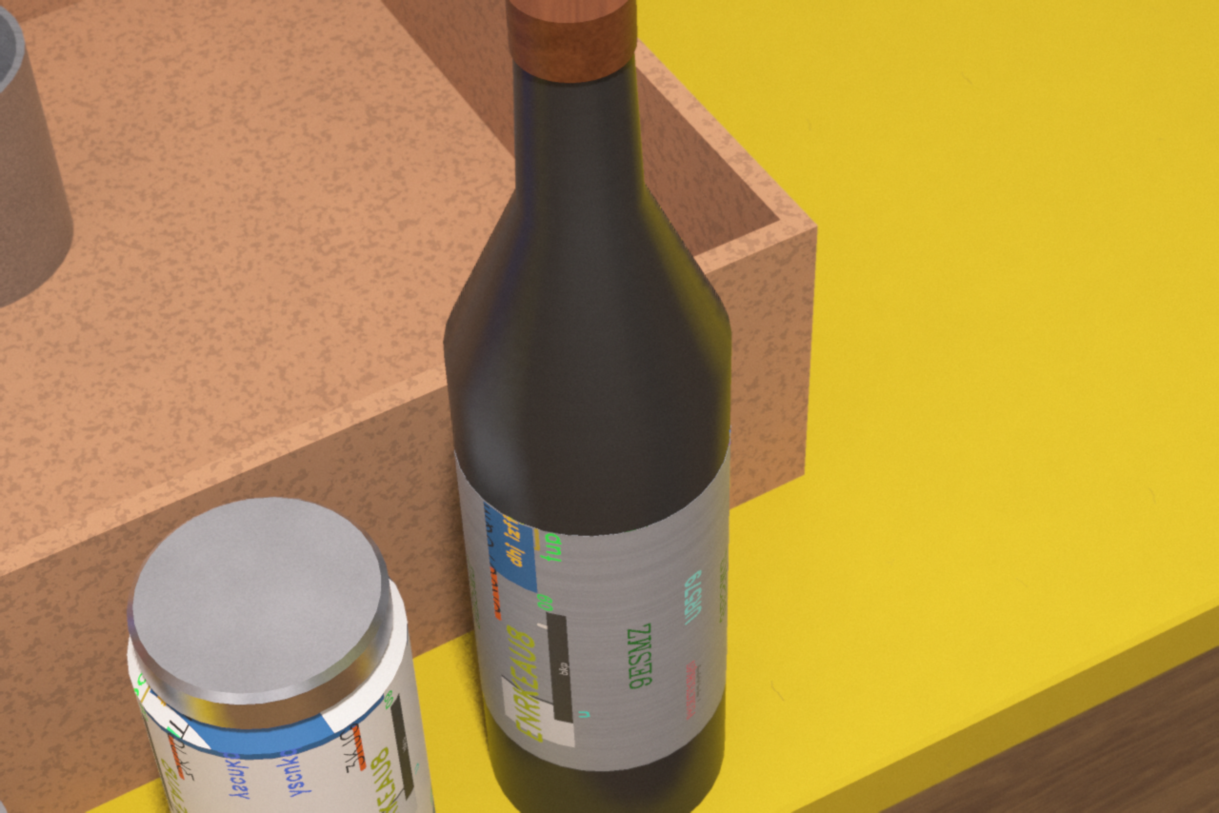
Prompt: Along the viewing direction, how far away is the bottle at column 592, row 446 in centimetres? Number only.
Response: 58.1

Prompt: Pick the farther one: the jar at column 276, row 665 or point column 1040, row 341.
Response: point column 1040, row 341

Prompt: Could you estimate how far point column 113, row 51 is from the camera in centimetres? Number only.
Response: 98.6

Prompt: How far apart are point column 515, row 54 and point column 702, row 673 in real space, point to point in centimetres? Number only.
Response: 22.3

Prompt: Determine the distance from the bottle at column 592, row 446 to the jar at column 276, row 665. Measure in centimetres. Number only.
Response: 10.0

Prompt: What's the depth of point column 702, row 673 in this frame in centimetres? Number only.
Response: 67.6

